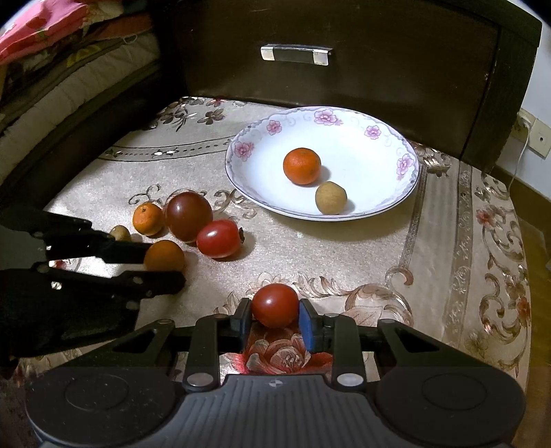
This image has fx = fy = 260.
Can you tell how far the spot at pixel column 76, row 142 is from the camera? 284 millimetres
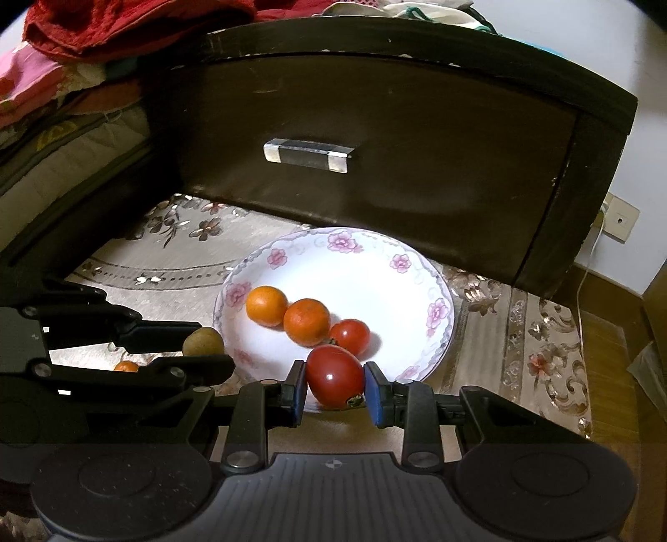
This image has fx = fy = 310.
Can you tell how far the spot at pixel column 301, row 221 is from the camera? 351 millimetres
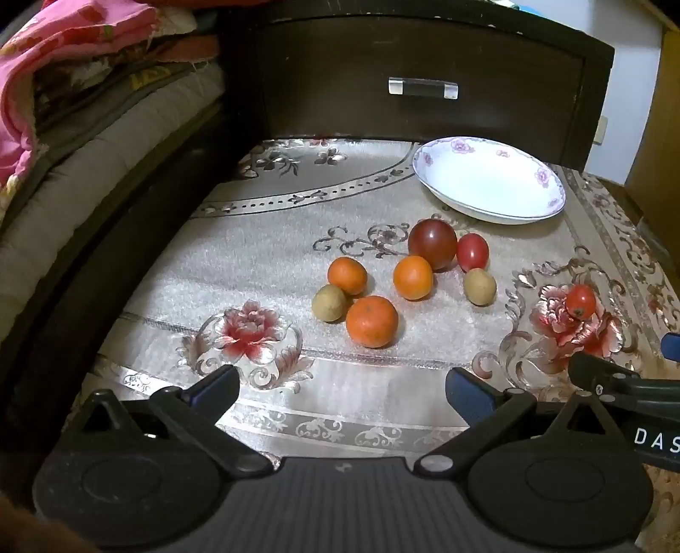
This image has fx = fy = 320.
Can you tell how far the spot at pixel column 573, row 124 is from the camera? 314 millimetres
